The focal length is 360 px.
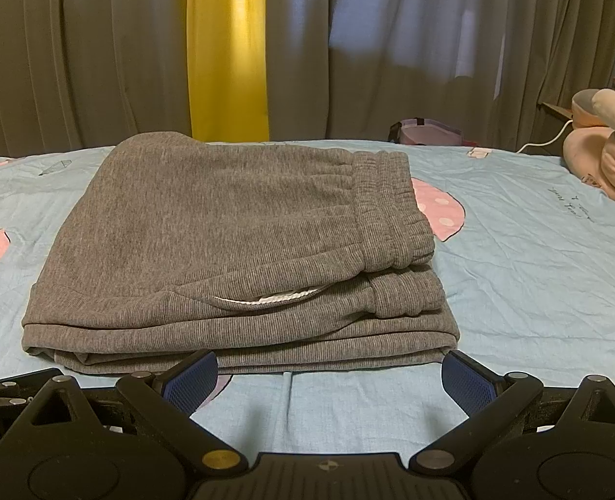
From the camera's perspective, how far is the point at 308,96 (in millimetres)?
1120

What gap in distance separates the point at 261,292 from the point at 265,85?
1036 millimetres

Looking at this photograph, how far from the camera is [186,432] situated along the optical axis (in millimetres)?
63

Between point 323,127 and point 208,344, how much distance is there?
43.24 inches

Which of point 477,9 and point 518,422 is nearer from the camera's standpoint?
point 518,422

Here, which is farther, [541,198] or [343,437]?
[541,198]

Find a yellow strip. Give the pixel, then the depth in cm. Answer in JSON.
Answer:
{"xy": [227, 45], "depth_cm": 101.2}

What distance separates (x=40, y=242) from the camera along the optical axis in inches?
13.26

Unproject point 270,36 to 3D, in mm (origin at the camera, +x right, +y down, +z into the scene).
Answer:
(-128, -671, 995)

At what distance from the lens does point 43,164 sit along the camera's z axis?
550 millimetres

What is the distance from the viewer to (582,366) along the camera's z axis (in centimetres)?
22.6

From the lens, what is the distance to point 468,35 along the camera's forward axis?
105.4 cm

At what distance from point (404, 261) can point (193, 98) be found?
43.89 inches

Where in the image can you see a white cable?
(546, 144)

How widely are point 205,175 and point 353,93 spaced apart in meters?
0.997

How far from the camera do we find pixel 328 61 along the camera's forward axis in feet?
3.460

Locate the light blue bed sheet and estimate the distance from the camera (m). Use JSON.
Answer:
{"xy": [543, 255], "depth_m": 0.341}

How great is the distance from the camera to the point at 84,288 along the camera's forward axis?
0.773ft

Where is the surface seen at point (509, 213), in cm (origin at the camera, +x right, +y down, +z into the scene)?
(25.5, -4.9, 40.8)

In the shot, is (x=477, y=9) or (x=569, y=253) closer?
(x=569, y=253)
